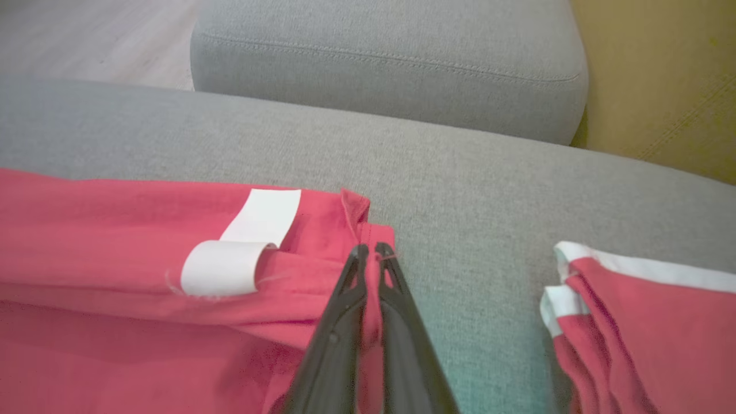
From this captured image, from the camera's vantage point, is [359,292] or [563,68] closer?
[359,292]

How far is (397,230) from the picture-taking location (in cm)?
16.5

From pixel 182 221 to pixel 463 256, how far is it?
145 millimetres

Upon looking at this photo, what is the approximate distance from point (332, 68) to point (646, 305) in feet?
1.194

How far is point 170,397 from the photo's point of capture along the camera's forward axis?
0.108 metres

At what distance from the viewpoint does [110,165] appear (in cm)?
18.8

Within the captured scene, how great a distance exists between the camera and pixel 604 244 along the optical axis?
0.550 ft

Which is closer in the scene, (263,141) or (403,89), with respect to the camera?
(263,141)

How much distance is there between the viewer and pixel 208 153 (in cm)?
19.8

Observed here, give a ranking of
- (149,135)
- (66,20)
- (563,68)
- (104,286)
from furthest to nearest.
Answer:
(66,20)
(563,68)
(149,135)
(104,286)

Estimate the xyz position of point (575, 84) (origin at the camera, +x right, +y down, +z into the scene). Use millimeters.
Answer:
(250, -176, 333)

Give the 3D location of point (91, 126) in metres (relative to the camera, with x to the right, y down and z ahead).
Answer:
(-0.219, -0.082, 0.214)

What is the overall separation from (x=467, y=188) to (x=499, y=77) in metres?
0.220

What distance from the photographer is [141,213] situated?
0.437 feet

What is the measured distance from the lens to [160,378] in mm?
112

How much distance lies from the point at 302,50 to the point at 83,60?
1090mm

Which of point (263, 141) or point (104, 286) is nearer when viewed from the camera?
point (104, 286)

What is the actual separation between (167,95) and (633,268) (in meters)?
0.357

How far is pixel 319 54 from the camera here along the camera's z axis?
342mm

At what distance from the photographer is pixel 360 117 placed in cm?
24.1

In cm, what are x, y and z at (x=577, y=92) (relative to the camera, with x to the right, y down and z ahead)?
(25.5, -16.8, 33.7)

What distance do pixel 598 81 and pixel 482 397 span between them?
0.461 metres

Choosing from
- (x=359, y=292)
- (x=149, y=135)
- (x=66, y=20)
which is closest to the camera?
(x=359, y=292)
